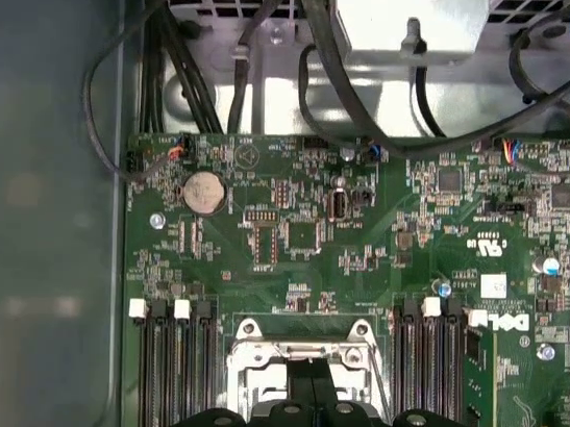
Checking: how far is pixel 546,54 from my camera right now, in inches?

8.8 in.

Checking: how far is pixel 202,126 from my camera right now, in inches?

8.5 in.

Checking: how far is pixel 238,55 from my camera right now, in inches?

8.6 in.

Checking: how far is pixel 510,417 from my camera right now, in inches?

8.1 in.

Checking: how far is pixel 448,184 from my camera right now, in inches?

8.2 in.

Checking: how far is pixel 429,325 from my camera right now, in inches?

7.9 in.

